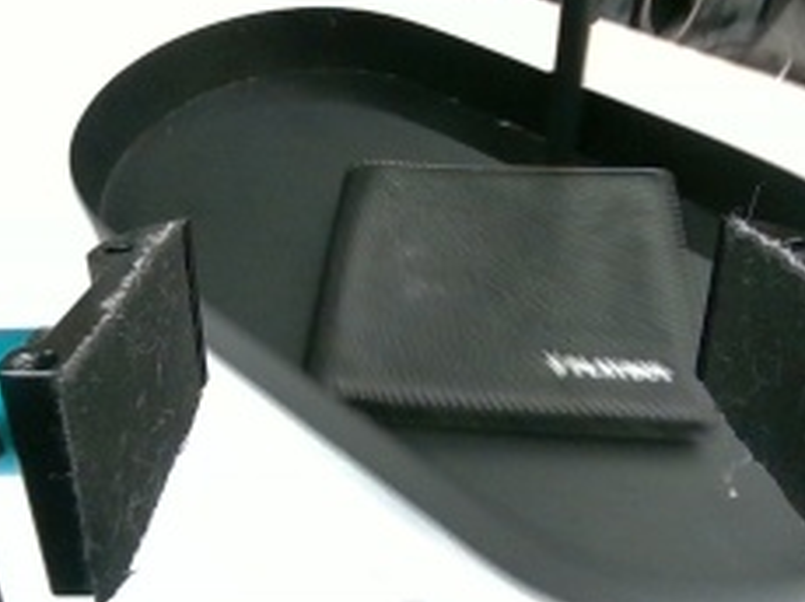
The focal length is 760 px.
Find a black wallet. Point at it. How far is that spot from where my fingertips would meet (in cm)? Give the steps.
Where the fingertips would meet: pixel (451, 355), depth ~ 11.2 cm
Black wallet: pixel (509, 320), depth ~ 22.0 cm
Ahead = object depth - fingertip depth = 22.0 - 11.2 = 10.8 cm
Right of the fingertips ~ 2.5 cm
Down from the fingertips ~ -0.4 cm
Straight-line distance = sqrt(ahead**2 + right**2 + down**2) = sqrt(10.8**2 + 2.5**2 + (-0.4)**2) = 11.1 cm
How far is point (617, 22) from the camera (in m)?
1.442
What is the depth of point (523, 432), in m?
0.208
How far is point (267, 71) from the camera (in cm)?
32.4
